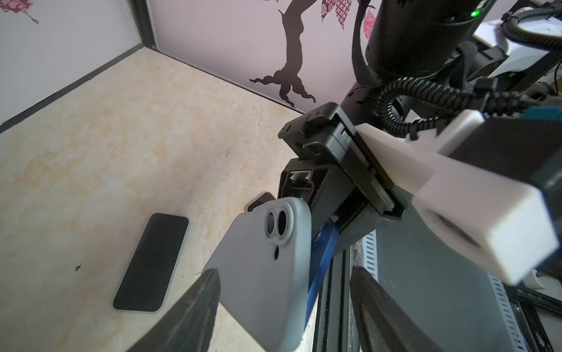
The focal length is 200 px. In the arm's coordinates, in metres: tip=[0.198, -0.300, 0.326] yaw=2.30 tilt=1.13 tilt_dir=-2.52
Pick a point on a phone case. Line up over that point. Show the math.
Phone case: at (260, 259)
Spot straight below the gripper: (278, 283)
Error right in the image ≈ -0.007 m
Error up in the image ≈ 0.016 m
Image right, in the arm's axes = (cos(yaw), sin(yaw)) = (cos(2.30), sin(2.30)) = (-0.666, 0.746)
Image up, in the arm's axes = (-sin(yaw), cos(yaw)) = (-0.746, -0.666)
Move = error right × image right + error up × image up = -0.007 × (-0.666, 0.746) + 0.016 × (-0.746, -0.666) = (-0.007, -0.016) m
Goal = tip + move = (0.198, -0.300) + (-0.007, -0.016) = (0.191, -0.316) m
Length of the move = √((-0.007)² + (-0.016)²) = 0.017 m
Lined up before moving (within 0.02 m)? 0.017 < 0.02, so yes
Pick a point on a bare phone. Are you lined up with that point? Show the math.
Bare phone: at (141, 294)
Spot straight below the gripper: (278, 283)
Error right in the image ≈ -0.162 m
Error up in the image ≈ 0.024 m (as if seen from straight overhead; perspective puts the point's pixel below the landing spot)
Image right, in the arm's axes = (cos(yaw), sin(yaw)) = (cos(2.30), sin(2.30)) = (-0.666, 0.746)
Image up, in the arm's axes = (-sin(yaw), cos(yaw)) = (-0.746, -0.666)
Move = error right × image right + error up × image up = -0.162 × (-0.666, 0.746) + 0.024 × (-0.746, -0.666) = (0.090, -0.137) m
Goal = tip + move = (0.198, -0.300) + (0.090, -0.137) = (0.288, -0.437) m
Length of the move = √(0.090² + (-0.137)²) = 0.164 m
Lined up (within 0.02 m)? 0.164 ≥ 0.02, so no
